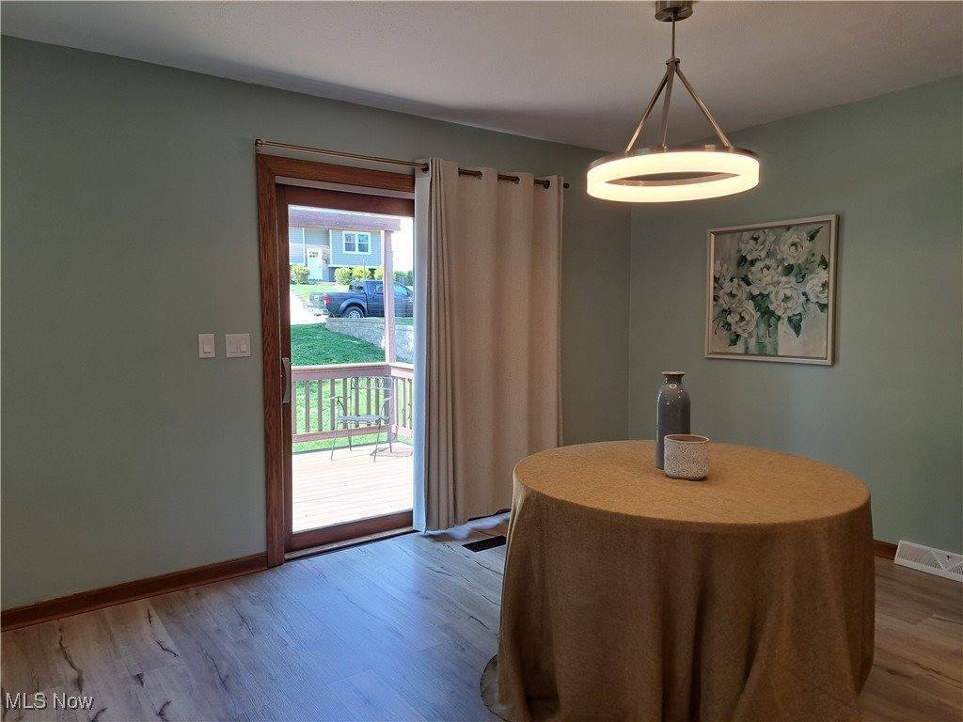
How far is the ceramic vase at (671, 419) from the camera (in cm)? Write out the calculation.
Edges: (663, 371), (663, 467)
Actual size: about 36.2 cm
Apparent size = 467 - 371 = 96 px
Focal length: about 670 px
Depth = focal length * actual size / apparent size = 670 * 36.2 / 96 = 252.6 cm
